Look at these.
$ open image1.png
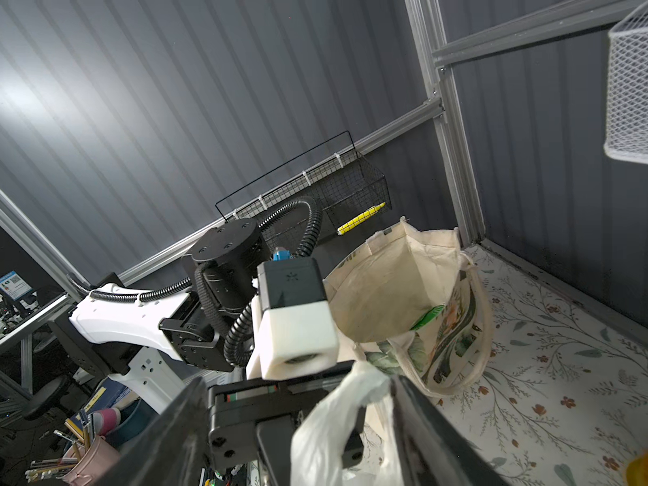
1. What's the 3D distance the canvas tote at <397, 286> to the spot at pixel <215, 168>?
The distance from the canvas tote at <397, 286> to the spot at pixel <215, 168> is 49 centimetres.
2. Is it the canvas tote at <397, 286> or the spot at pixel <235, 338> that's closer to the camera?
From the camera's viewpoint, the closer of the canvas tote at <397, 286> and the spot at pixel <235, 338> is the spot at pixel <235, 338>.
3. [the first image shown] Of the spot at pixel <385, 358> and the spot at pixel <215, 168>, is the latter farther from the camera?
yes
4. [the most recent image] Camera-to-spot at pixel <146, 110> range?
Relative to the camera, the spot at pixel <146, 110> sits at a depth of 56 centimetres.
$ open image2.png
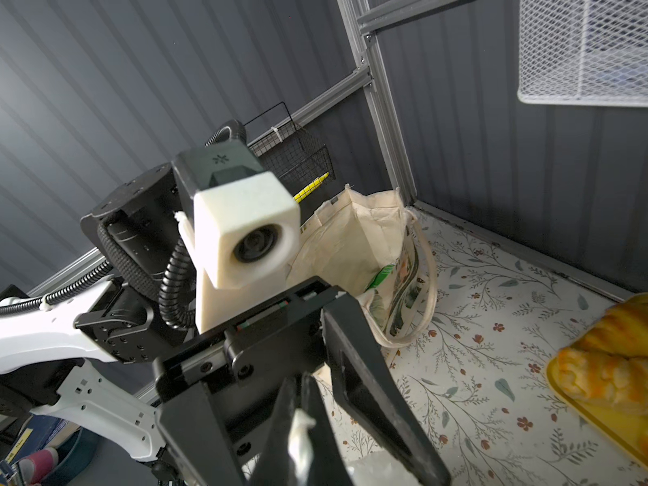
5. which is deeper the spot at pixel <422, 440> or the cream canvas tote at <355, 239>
Of the spot at pixel <422, 440> and the cream canvas tote at <355, 239>, the more remote from the camera is the cream canvas tote at <355, 239>.
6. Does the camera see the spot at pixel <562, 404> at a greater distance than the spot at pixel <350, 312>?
yes
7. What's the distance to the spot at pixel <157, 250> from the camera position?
The z-distance from the camera to the spot at pixel <157, 250> is 16 centimetres.
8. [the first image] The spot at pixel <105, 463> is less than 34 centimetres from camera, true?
no
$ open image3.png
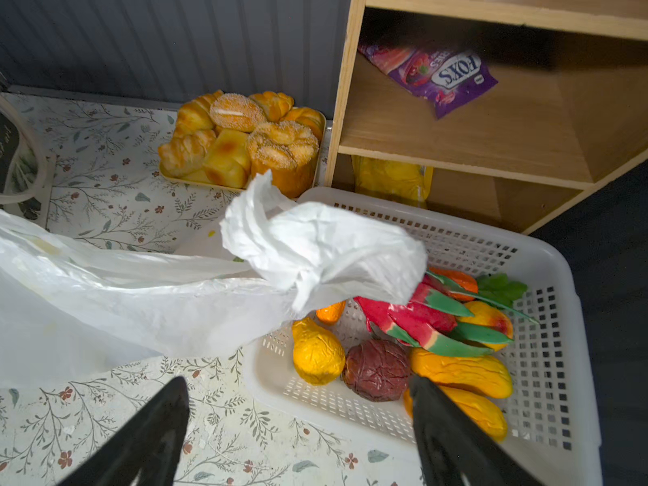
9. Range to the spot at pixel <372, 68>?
The depth at the spot at pixel <372, 68> is 39 centimetres.
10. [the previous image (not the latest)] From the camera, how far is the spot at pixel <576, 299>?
In camera coordinates, the spot at pixel <576, 299> has a depth of 49 centimetres.
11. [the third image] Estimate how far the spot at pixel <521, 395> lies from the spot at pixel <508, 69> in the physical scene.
The actual distance between the spot at pixel <508, 69> and the spot at pixel <521, 395> is close to 41 centimetres.
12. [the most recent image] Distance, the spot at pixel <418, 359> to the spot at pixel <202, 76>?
Between the spot at pixel <418, 359> and the spot at pixel <202, 76>, the distance is 64 centimetres.
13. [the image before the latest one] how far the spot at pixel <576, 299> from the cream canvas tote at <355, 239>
The distance of the spot at pixel <576, 299> from the cream canvas tote at <355, 239> is about 38 centimetres.
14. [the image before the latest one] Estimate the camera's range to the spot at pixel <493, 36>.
The depth of the spot at pixel <493, 36> is 43 centimetres.
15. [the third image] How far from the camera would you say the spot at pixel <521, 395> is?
The spot at pixel <521, 395> sits 35 centimetres from the camera.
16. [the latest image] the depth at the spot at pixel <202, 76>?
The depth of the spot at pixel <202, 76> is 56 centimetres.
